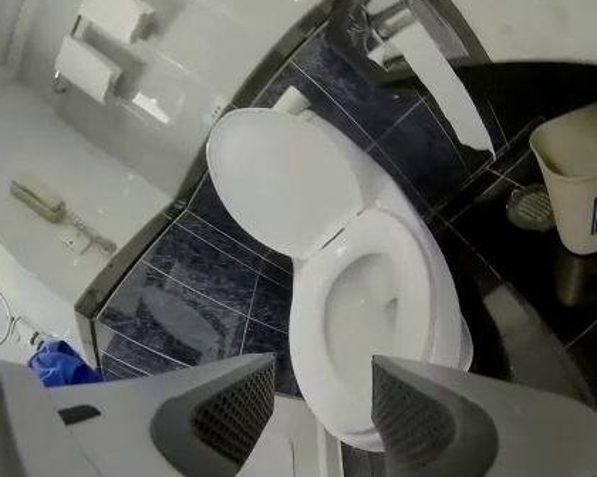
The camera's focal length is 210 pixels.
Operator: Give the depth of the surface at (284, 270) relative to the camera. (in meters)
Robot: approximately 1.054 m
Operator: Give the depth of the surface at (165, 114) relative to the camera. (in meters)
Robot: approximately 0.667 m
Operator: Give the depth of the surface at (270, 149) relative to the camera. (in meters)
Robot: approximately 0.529 m
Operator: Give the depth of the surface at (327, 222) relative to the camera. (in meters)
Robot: approximately 0.573 m
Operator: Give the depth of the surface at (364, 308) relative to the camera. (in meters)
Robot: approximately 0.526 m
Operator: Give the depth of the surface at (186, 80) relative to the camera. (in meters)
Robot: approximately 0.605 m
